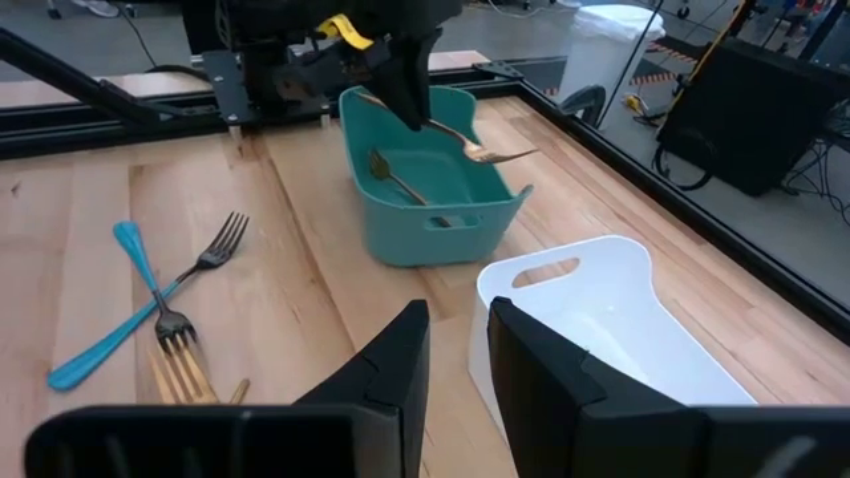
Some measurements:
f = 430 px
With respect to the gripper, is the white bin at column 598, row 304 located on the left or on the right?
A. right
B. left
A.
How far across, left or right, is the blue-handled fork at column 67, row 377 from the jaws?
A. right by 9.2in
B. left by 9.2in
B.
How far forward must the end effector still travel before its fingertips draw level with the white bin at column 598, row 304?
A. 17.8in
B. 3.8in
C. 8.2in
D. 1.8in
C.
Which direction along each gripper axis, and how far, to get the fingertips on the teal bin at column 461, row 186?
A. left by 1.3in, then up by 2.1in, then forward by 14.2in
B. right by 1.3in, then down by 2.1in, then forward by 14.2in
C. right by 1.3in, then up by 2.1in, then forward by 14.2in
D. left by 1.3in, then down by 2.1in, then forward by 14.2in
B.
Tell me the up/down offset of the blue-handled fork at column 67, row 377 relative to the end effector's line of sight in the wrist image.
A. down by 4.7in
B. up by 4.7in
A.
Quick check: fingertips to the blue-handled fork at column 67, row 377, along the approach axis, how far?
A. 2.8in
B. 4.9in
B.
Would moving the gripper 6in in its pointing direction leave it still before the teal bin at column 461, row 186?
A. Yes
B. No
A.
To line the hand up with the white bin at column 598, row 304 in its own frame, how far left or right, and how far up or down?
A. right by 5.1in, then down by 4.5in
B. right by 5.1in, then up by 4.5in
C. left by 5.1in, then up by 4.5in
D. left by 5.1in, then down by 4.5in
A.
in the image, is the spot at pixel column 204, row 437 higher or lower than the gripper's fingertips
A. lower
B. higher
A.
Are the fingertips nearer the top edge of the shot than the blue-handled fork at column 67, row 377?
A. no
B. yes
B.
